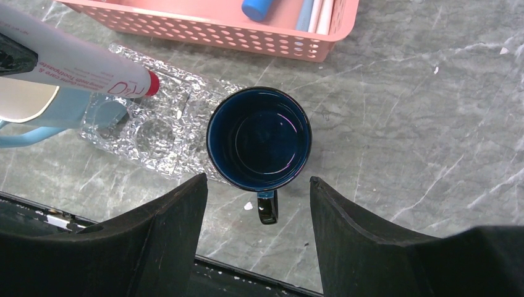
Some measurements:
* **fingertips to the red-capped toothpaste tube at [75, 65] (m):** 0.136
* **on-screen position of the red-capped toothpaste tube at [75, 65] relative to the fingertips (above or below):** above
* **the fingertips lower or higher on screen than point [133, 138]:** lower
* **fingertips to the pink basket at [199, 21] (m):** 0.173
